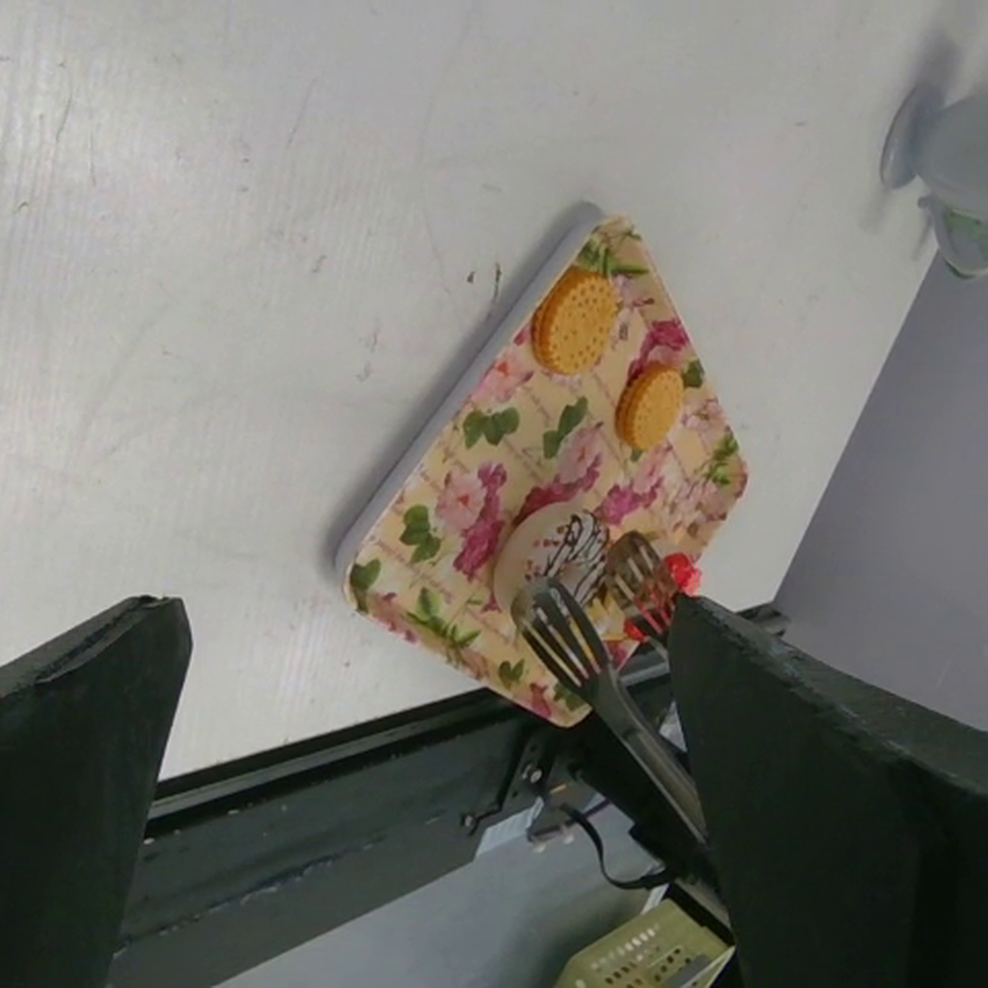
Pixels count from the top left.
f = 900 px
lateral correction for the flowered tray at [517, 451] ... Right.
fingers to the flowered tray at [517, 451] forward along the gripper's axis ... 0.221m.
